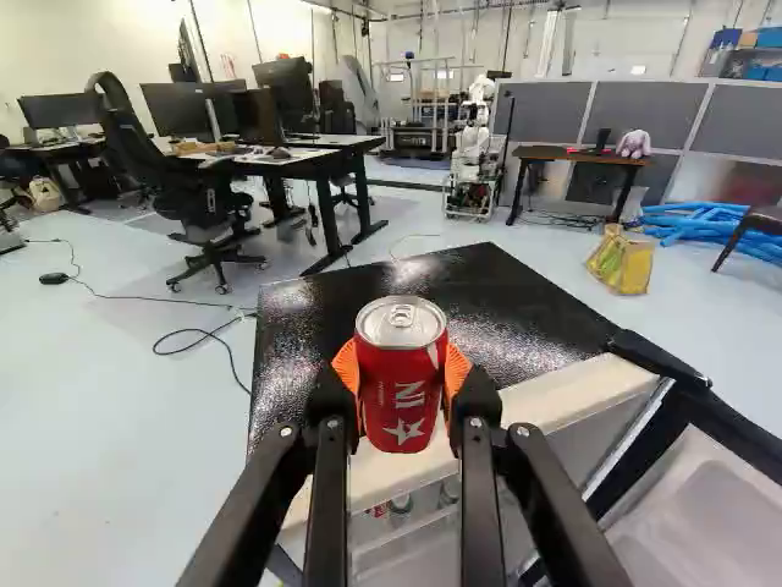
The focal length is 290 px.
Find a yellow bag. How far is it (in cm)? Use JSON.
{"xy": [622, 259], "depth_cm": 183.6}
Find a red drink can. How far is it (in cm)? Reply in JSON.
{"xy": [402, 398], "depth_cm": 17.5}
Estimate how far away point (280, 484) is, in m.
0.11
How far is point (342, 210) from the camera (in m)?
3.24
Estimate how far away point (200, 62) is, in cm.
453.6
